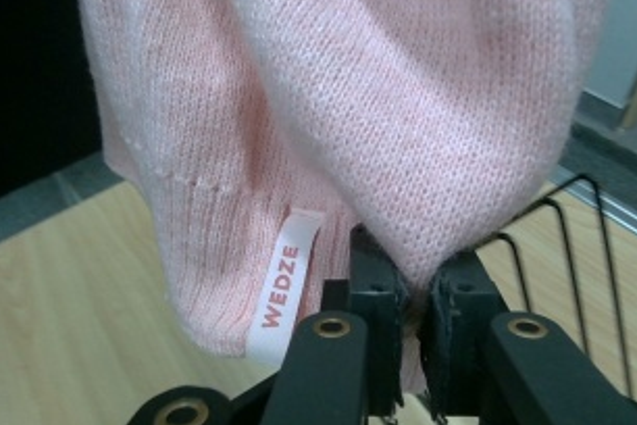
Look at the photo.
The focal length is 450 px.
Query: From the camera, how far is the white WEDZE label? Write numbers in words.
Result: five inches
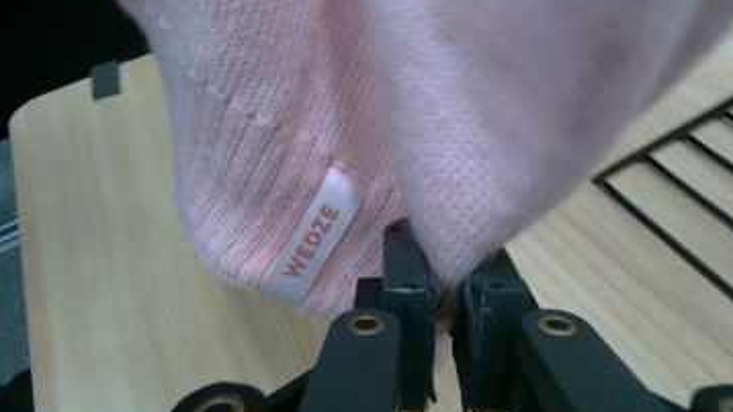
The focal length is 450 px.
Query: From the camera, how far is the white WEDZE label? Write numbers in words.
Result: four inches
